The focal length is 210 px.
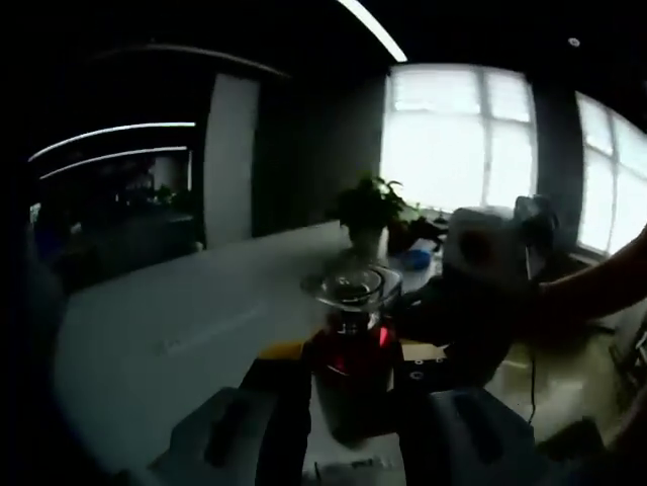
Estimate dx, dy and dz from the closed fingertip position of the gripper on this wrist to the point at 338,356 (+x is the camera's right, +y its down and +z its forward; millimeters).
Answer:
(-1, 4, -25)

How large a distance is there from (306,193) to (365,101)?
4.706ft

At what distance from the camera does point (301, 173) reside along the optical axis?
276.3 cm

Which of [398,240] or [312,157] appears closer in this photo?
[398,240]

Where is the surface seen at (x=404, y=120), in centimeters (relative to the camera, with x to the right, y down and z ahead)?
(65.0, -139.5, 197.7)

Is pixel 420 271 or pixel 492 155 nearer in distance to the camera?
pixel 420 271

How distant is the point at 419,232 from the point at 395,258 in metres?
0.21

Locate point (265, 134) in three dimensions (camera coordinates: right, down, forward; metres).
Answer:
(-1.250, -1.798, 2.846)

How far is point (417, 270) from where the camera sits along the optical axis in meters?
0.80

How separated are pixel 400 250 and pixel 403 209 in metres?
0.19

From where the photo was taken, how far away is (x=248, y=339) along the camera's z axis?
390 millimetres

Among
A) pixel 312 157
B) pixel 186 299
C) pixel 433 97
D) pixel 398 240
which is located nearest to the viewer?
pixel 186 299

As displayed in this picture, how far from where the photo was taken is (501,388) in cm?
25.6

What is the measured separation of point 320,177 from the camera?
2.64 meters

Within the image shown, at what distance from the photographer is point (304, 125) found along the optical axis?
8.453 ft

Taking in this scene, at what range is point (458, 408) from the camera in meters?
0.05

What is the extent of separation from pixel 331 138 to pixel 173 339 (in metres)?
2.66

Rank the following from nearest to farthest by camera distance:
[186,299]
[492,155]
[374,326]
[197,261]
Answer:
[374,326] → [186,299] → [197,261] → [492,155]

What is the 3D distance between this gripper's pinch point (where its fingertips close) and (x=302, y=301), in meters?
0.46

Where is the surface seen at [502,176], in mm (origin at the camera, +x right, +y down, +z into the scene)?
(1517, -697, 1568)

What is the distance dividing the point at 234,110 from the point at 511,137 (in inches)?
121.75

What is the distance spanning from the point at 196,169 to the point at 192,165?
18.1 centimetres

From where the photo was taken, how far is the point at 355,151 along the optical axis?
233.5 cm

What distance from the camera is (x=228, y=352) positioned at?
343mm

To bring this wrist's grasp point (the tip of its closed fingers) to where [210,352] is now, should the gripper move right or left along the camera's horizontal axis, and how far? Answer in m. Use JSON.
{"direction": "left", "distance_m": 0.266}

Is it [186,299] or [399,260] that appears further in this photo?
[399,260]

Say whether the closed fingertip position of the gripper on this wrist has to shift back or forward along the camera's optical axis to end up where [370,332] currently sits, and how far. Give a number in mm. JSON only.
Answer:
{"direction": "back", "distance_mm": 22}
